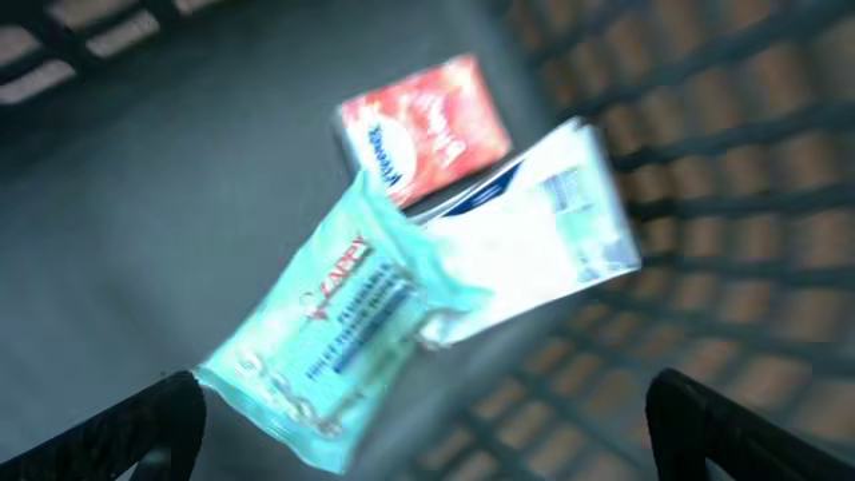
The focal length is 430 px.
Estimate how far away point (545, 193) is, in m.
0.229
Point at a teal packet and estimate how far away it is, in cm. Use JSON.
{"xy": [303, 368], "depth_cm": 18.2}
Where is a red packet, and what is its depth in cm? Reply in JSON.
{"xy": [425, 134], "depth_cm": 20.5}
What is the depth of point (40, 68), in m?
0.154
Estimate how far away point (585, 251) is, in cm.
23.5
